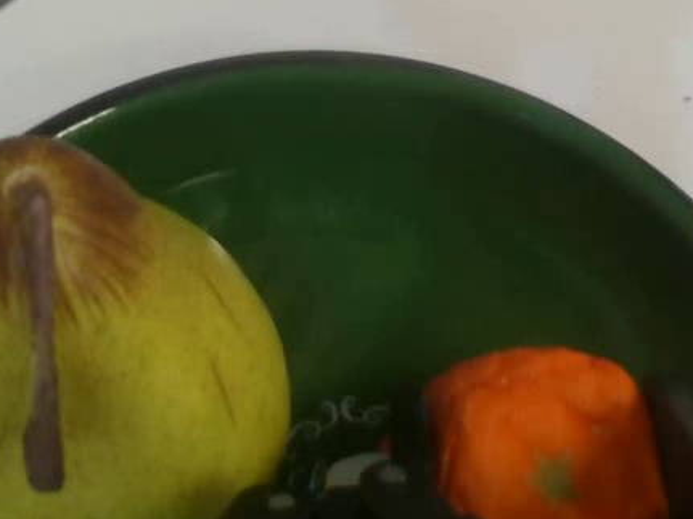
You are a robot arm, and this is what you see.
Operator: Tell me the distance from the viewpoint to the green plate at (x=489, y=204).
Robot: approx. 250 mm
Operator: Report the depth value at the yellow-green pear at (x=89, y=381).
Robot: approx. 151 mm
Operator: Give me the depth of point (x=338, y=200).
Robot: approx. 248 mm
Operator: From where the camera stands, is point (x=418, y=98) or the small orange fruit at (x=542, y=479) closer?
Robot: the small orange fruit at (x=542, y=479)
